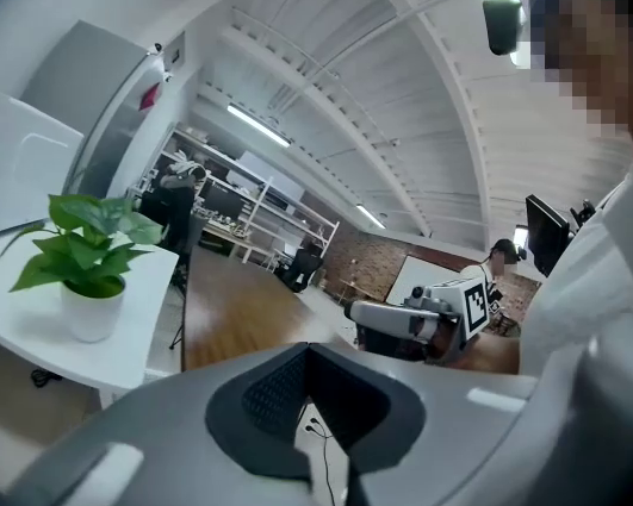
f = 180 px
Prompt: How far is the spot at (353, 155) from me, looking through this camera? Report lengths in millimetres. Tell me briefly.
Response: The z-distance from the camera to the spot at (353, 155) is 3055 millimetres.

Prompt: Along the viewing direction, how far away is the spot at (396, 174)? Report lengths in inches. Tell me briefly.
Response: The distance from the camera to the spot at (396, 174) is 116.6 inches.

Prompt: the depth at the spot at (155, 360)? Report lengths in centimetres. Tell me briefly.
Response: Relative to the camera, the spot at (155, 360) sits at a depth of 85.1 centimetres.

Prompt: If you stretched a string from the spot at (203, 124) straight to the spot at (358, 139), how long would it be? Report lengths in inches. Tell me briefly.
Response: The distance of the spot at (203, 124) from the spot at (358, 139) is about 123.8 inches.

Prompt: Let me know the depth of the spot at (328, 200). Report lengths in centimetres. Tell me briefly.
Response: Relative to the camera, the spot at (328, 200) sits at a depth of 463.3 centimetres.

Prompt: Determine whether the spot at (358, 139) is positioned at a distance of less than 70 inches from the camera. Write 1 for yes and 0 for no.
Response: 0

